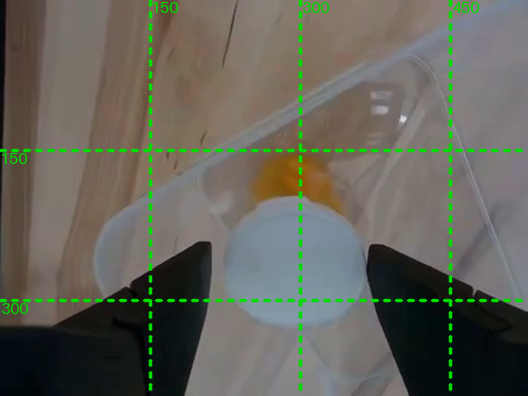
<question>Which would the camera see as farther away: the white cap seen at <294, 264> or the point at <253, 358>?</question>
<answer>The point at <253, 358>, it's more distant.</answer>
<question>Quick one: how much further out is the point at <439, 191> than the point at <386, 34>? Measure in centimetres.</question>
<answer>2.6 centimetres more distance.</answer>
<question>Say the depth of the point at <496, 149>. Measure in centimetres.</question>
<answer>I'd estimate 15.7 centimetres.</answer>
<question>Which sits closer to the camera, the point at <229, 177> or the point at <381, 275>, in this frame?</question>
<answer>That would be the point at <381, 275>.</answer>
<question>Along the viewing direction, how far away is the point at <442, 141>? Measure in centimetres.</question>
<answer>The camera is 15.6 centimetres from the point at <442, 141>.</answer>
